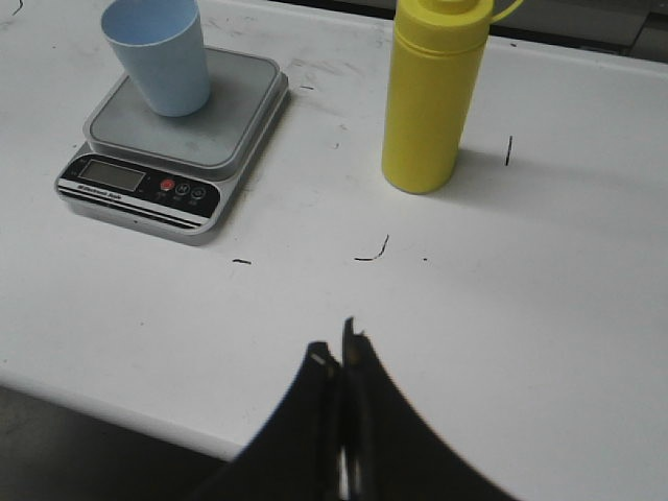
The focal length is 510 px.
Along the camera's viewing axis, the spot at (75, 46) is 576mm out.
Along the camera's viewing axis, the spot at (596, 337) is 378mm out.
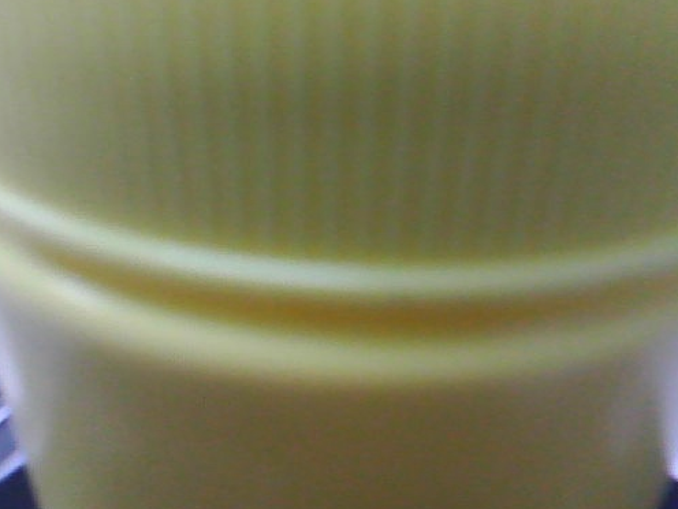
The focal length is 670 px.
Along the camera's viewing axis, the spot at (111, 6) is 46mm out.
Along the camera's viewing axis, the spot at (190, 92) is 48mm out.
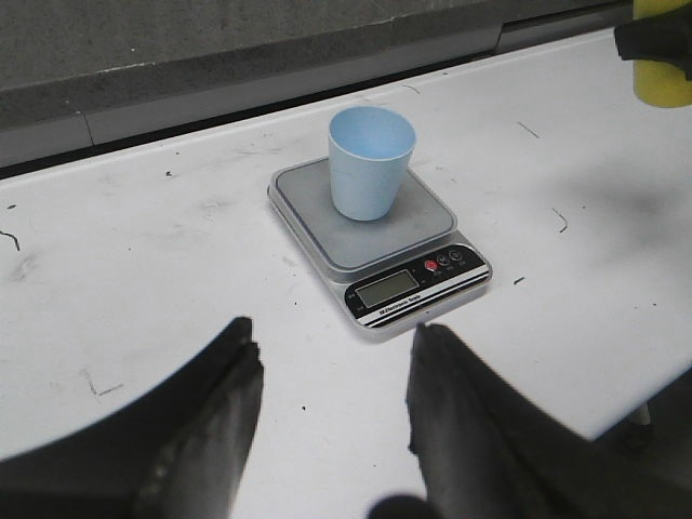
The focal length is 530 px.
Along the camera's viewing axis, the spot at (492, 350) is 448mm out.
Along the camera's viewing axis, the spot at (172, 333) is 432mm out.
